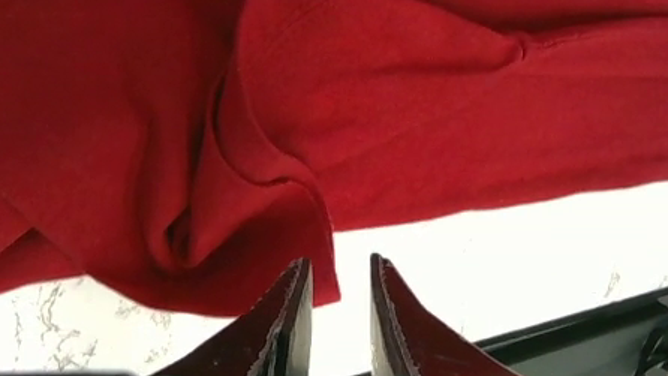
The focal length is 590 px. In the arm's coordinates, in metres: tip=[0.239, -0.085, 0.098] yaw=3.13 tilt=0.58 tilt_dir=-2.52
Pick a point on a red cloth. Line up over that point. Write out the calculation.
Red cloth: at (158, 59)
Going straight down, the gripper lands at: (262, 179)
Gap right in the image ≈ -0.021 m
Gap up in the image ≈ 0.037 m
Image right, in the arm's axes = (cos(yaw), sin(yaw)) = (cos(3.13), sin(3.13)) = (-1.000, 0.012)
Image up, in the arm's axes = (-sin(yaw), cos(yaw)) = (-0.012, -1.000)
Move = gap right × image right + gap up × image up = -0.021 × (-1.000, 0.012) + 0.037 × (-0.012, -1.000) = (0.021, -0.037) m
New position = tip + move = (0.239, -0.085) + (0.021, -0.037) = (0.260, -0.122) m
Distance to move = √(0.021² + (-0.037)²) = 0.043 m
Lined up already (within 0.02 m)? 0.043 ≥ 0.02, so no
